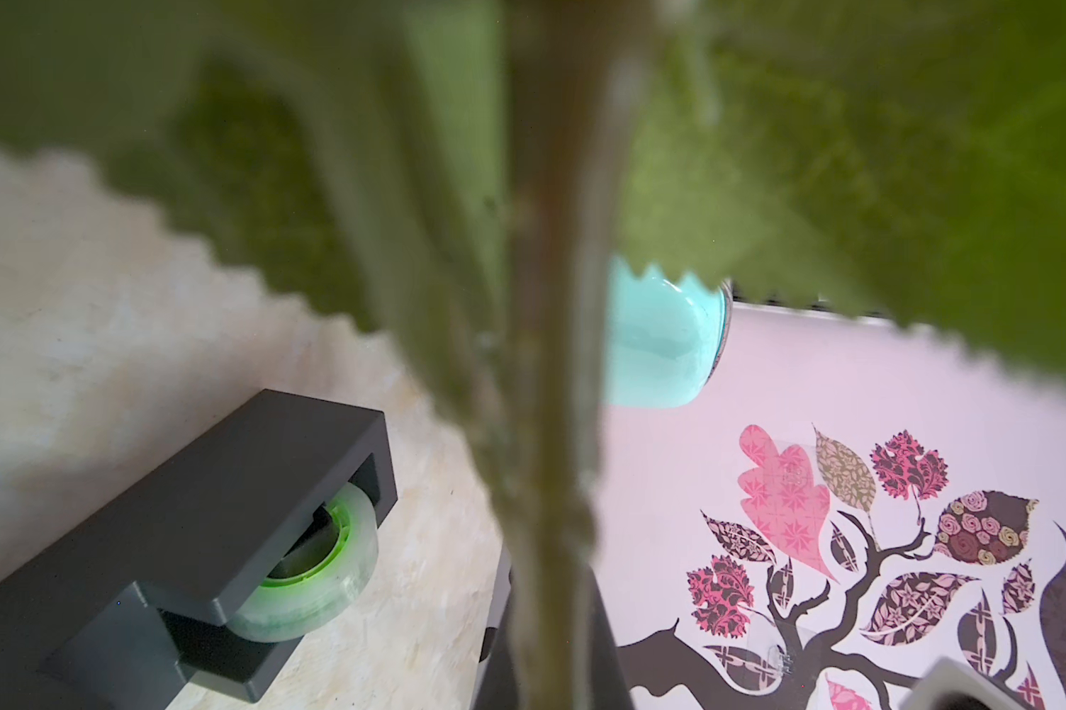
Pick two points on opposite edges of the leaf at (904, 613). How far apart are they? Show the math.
Actual span ≈ 10.5 cm
Opposite edges: (881, 643), (937, 572)
Span in pixels = √((937 − 881)² + (643 − 572)²) = 90 px
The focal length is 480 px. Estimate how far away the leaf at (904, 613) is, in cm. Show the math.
Depth = focal length × actual span ÷ span in pixels = 480 × 10.5 ÷ 90 = 56.0 cm
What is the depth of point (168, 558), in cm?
12.6
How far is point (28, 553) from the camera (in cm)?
12.6
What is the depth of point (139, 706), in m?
0.125
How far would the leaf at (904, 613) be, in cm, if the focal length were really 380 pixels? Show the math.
Depth = focal length × actual span ÷ span in pixels = 380 × 10.5 ÷ 90 = 44.3 cm
